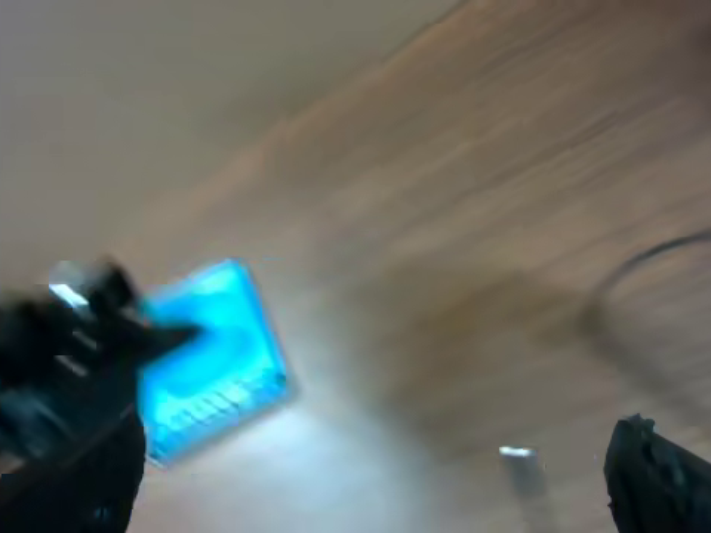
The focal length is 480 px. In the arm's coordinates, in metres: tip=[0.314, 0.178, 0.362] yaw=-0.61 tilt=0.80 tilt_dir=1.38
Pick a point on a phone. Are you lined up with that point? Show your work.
Phone: at (211, 363)
Where the gripper would land if lowered vertically: (543, 414)
Gap right in the image ≈ -0.128 m
Gap up in the image ≈ 0.026 m
Image right, in the arm's axes = (cos(yaw), sin(yaw)) = (cos(-0.61), sin(-0.61)) = (0.820, -0.573)
Image up, in the arm's axes = (-sin(yaw), cos(yaw)) = (0.573, 0.820)
Move = gap right · image right + gap up · image up = -0.128 · (0.820, -0.573) + 0.026 · (0.573, 0.820) = (-0.090, 0.095) m
Target = tip + move = (0.314, 0.178) + (-0.090, 0.095) = (0.224, 0.273) m
Distance to move = √((-0.090)² + 0.095²) = 0.131 m
Lined up (within 0.02 m)? 0.131 ≥ 0.02, so no
